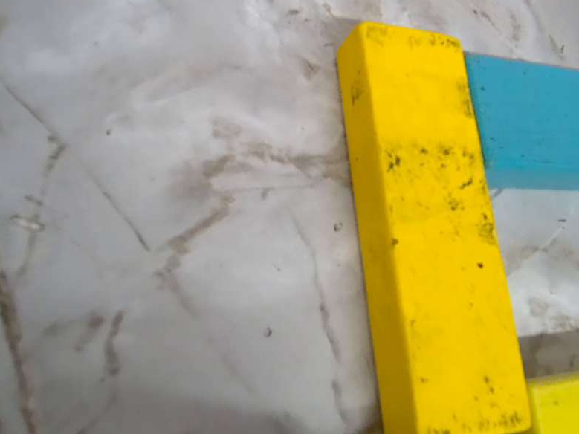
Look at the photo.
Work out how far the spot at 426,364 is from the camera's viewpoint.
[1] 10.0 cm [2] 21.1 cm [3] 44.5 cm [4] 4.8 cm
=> 1
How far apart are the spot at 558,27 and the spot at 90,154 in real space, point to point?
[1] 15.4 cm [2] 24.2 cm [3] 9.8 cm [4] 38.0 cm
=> 1
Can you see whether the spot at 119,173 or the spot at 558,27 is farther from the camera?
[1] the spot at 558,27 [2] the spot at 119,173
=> 1
